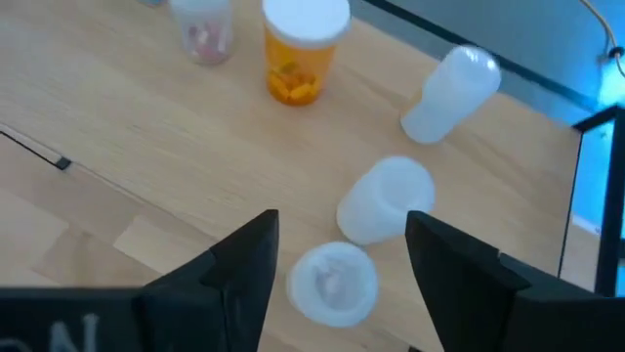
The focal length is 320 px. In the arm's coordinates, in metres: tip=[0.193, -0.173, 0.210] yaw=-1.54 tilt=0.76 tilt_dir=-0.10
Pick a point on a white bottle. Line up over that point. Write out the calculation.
White bottle: pixel (332, 285)
Where the gripper would land: (333, 238)
Error right in the image ≈ -0.001 m
Error up in the image ≈ -0.018 m
Image right, in the arm's axes = (cos(yaw), sin(yaw)) = (cos(-1.54), sin(-1.54)) = (0.031, -1.000)
Image up, in the arm's axes = (-sin(yaw), cos(yaw)) = (1.000, 0.031)
Move = error right * image right + error up * image up = -0.001 * (0.031, -1.000) + (-0.018) * (1.000, 0.031) = (-0.018, 0.000) m
Goal = tip + move = (0.193, -0.173) + (-0.018, 0.000) = (0.175, -0.173) m
Length of the move = sqrt((-0.018)^2 + 0.000^2) = 0.018 m
Lined up to begin with (within 0.02 m)? 0.018 < 0.02, so yes
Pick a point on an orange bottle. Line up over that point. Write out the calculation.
Orange bottle: pixel (304, 49)
Where the gripper would land: (333, 238)
Error right in the image ≈ -0.013 m
Error up in the image ≈ 0.095 m
Image right, in the arm's axes = (cos(yaw), sin(yaw)) = (cos(-1.54), sin(-1.54)) = (0.031, -1.000)
Image up, in the arm's axes = (-sin(yaw), cos(yaw)) = (1.000, 0.031)
Move = error right * image right + error up * image up = -0.013 * (0.031, -1.000) + 0.095 * (1.000, 0.031) = (0.095, 0.016) m
Goal = tip + move = (0.193, -0.173) + (0.095, 0.016) = (0.288, -0.157) m
Length of the move = sqrt(0.095^2 + 0.016^2) = 0.096 m
Lined up to begin with (within 0.02 m)? 0.096 >= 0.02, so no
